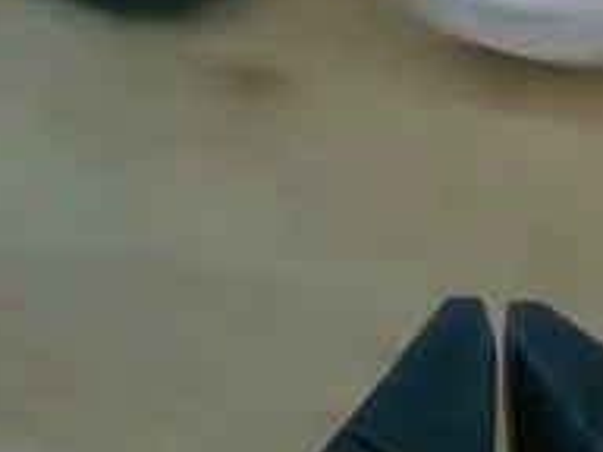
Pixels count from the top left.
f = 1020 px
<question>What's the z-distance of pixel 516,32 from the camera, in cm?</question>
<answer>Approximately 18.0 centimeters.</answer>
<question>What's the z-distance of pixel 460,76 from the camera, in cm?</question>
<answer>Approximately 19.9 centimeters.</answer>
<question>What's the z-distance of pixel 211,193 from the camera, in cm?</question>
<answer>Approximately 21.0 centimeters.</answer>
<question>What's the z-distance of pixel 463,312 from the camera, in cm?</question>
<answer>Approximately 10.0 centimeters.</answer>
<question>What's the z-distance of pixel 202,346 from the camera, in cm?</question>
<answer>Approximately 19.9 centimeters.</answer>
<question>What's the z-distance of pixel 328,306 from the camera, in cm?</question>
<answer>Approximately 19.3 centimeters.</answer>
